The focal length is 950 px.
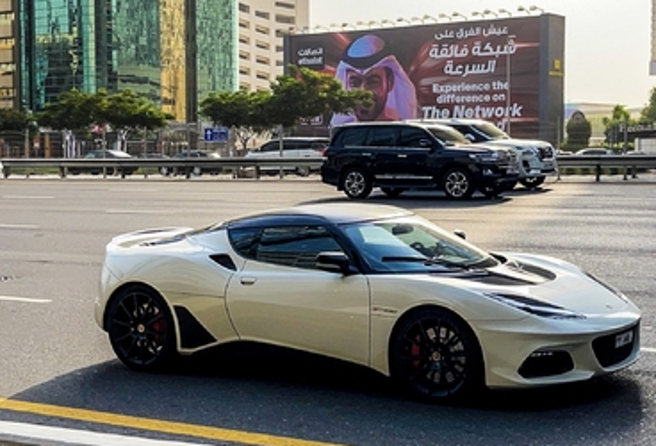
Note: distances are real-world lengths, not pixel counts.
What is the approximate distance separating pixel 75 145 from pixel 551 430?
53.6 metres

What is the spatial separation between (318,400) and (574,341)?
1699 mm

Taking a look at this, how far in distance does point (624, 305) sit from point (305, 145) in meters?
44.4

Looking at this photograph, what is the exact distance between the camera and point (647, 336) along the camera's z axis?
7.62m

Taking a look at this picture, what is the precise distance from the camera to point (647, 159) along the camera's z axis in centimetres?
3028

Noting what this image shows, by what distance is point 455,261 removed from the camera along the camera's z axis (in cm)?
649

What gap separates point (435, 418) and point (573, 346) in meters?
0.94

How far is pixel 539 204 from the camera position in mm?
19949

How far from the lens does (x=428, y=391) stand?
601cm

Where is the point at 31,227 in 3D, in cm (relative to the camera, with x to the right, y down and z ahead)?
(-534, 6, 1771)

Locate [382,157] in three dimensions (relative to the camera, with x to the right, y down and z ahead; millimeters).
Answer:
(1245, -1488, 21611)

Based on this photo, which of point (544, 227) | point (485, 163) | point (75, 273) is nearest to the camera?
point (75, 273)

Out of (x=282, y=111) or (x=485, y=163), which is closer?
(x=485, y=163)

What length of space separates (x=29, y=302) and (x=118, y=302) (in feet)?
10.5

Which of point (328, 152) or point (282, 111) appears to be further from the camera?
point (282, 111)

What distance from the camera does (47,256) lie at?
1371cm

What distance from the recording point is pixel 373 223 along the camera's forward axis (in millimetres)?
6775

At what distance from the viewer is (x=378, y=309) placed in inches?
239

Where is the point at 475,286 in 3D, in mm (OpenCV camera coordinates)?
(926, 399, 5947)

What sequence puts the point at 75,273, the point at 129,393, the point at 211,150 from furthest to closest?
the point at 211,150 > the point at 75,273 > the point at 129,393

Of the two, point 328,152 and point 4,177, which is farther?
point 4,177

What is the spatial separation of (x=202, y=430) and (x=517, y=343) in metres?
1.92

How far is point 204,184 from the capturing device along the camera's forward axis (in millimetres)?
32004
